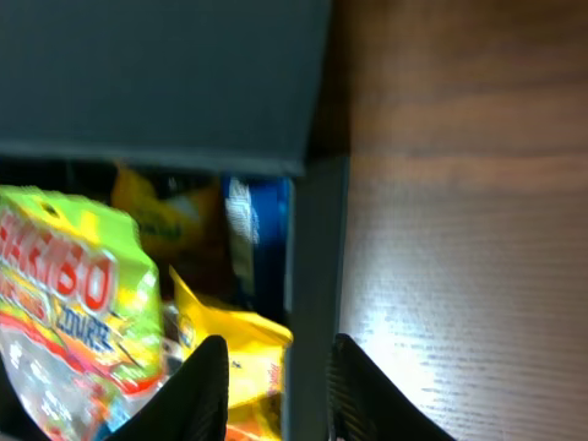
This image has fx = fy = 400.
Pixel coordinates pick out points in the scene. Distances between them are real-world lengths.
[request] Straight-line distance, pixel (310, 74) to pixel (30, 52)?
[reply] Roughly 14.0 cm
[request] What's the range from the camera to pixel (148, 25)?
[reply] Roughly 16.2 cm
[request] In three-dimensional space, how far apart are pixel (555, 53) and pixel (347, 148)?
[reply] Roughly 9.4 cm
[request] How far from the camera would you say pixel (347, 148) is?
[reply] Roughly 20.4 cm
